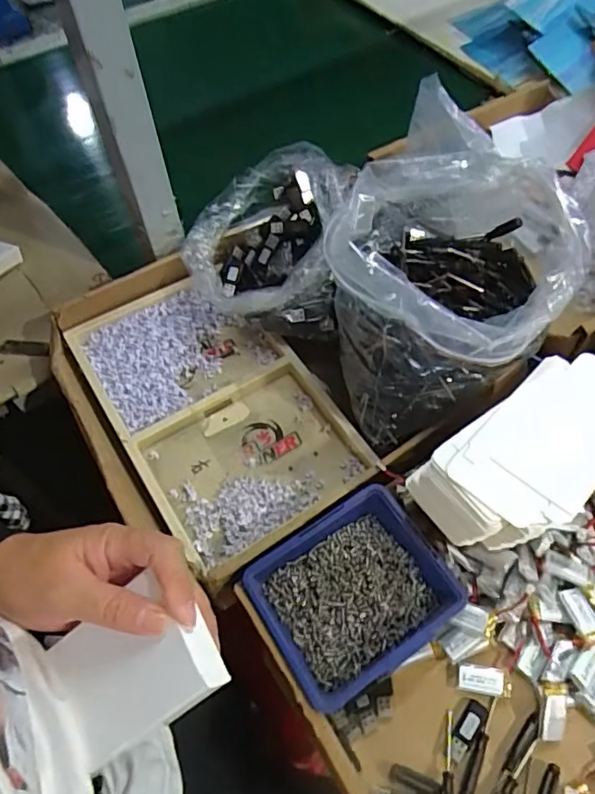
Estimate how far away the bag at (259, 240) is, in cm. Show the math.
Edge pixels: (298, 142), (298, 336)
Actual size: about 21.9 cm
Apparent size = 336 - 142 = 194 px
Focal length: about 560 px
Distance = focal length * actual size / apparent size = 560 * 21.9 / 194 = 63.2 cm
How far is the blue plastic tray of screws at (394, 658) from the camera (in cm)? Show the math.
Edge pixels: (277, 648), (427, 544)
Actual size: about 15.1 cm
Apparent size = sqrt((427 - 277)^2 + (648 - 544)^2) = 183 px
Distance = focal length * actual size / apparent size = 560 * 15.1 / 183 = 46.2 cm
